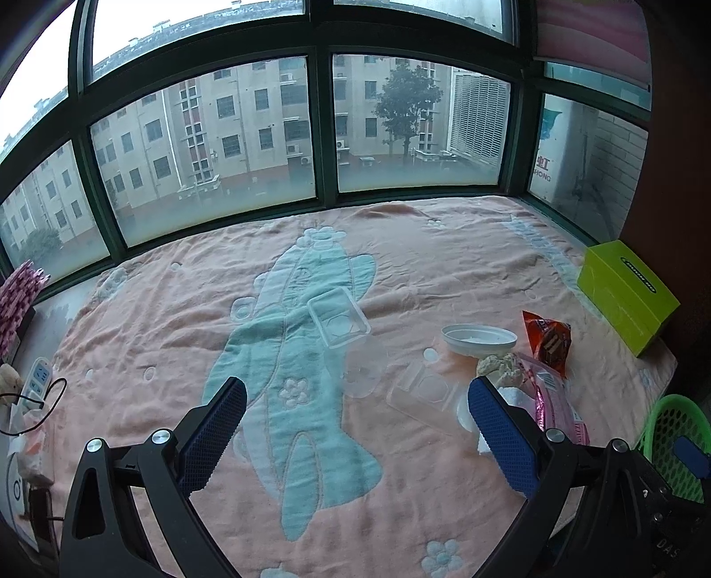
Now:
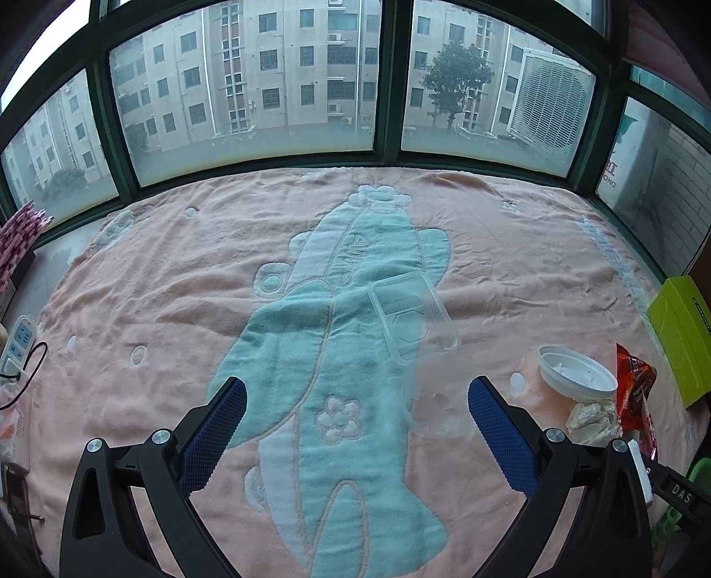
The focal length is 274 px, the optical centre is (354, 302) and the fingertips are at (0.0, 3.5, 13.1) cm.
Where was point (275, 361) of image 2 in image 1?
[248, 361]
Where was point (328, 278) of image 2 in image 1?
[282, 303]
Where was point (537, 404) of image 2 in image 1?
[448, 368]
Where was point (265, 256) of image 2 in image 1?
[236, 294]
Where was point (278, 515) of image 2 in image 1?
[257, 462]
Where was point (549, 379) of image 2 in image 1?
[450, 346]
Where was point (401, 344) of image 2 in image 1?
[333, 338]
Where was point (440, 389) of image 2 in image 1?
[364, 365]
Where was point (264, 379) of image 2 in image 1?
[242, 373]
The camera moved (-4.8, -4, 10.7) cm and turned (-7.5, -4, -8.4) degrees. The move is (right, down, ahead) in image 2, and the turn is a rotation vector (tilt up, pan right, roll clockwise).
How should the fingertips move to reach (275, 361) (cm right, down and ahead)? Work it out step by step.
Same point in image 1: (248, 361)
Lens distortion: small
Without the rotation = (248, 361) rotated by (7.5, 4, 8.4) degrees = (266, 309)
Shift in y = 309 − 361 = -52 px
Pixels from centre = 309 − 302 = 7 px
Depth = (focal length × move down − pixels from centre × move ahead) ÷ shift = (274 × (-4) − 7 × 10.7) ÷ (-52) = (-1096 − 74.9) ÷ (-52) = -1170.9 ÷ (-52) = 22.5 cm
Right of the camera ≈ -6.8 cm
Down from the camera ≈ 5.1 cm
Offset = (right, down, depth) − fingertips = (-6.8, 5.1, 22.5) − (0.0, 3.5, 13.1) = (-6.8, 1.6, 9.4) cm
Is that point where the fingertips would close? no
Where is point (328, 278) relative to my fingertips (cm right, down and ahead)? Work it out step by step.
Same point in image 1: (282, 303)
Lens distortion: too large to triangulate
Depth ≈ 30.3 cm
Right of the camera = (x − centre x) × depth ÷ focal length = (328 − 354) × 30.3 ÷ 274 = -2.9 cm
Down from the camera = (y − centre y) × depth ÷ focal length = (278 − 302) × 30.3 ÷ 274 = -2.7 cm
Offset = (right, down, depth) − fingertips = (-2.9, -2.7, 30.3) − (0.0, 3.5, 13.1) = (-2.9, -6.2, 17.2) cm
Is that point where the fingertips would close? no
